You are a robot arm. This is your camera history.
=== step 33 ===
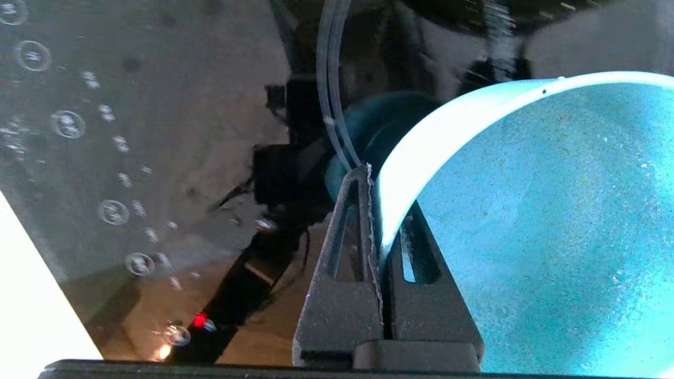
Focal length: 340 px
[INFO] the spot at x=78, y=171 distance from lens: 0.191 metres
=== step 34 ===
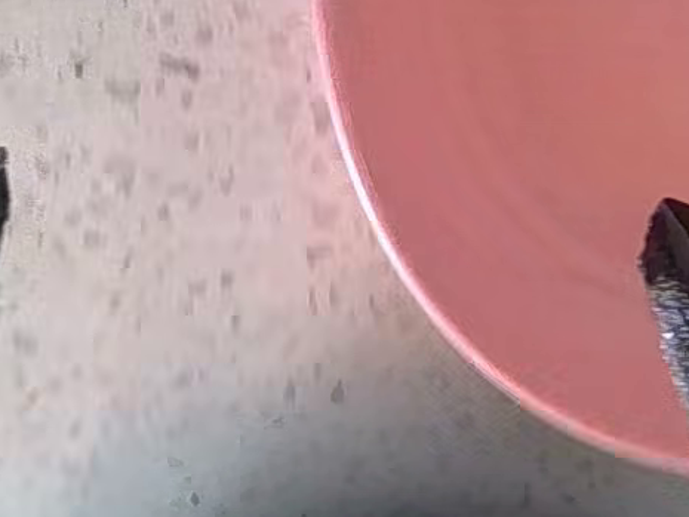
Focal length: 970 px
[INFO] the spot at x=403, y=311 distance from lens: 0.188 metres
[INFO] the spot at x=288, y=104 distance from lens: 0.165 metres
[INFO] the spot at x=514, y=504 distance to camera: 0.216 metres
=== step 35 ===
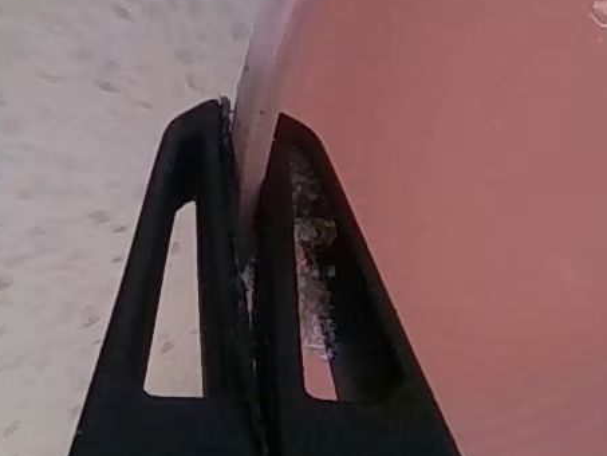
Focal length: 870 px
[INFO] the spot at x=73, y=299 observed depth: 0.200 metres
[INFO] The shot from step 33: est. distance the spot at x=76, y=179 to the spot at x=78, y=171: 0.005 metres
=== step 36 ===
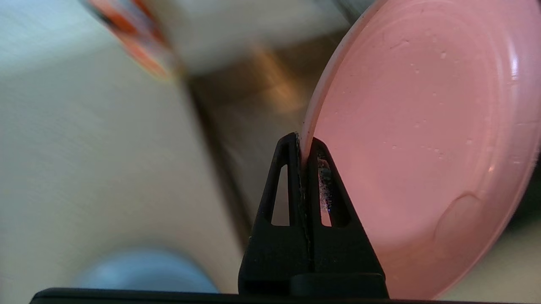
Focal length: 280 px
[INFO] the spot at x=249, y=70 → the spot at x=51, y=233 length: 0.359 metres
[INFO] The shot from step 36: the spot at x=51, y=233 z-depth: 0.339 metres
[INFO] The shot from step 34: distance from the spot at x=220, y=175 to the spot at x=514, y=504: 0.102 metres
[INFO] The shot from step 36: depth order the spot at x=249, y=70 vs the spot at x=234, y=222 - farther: The spot at x=249, y=70
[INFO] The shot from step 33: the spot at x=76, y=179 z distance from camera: 0.191 metres
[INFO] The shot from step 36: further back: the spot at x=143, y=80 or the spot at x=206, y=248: The spot at x=143, y=80
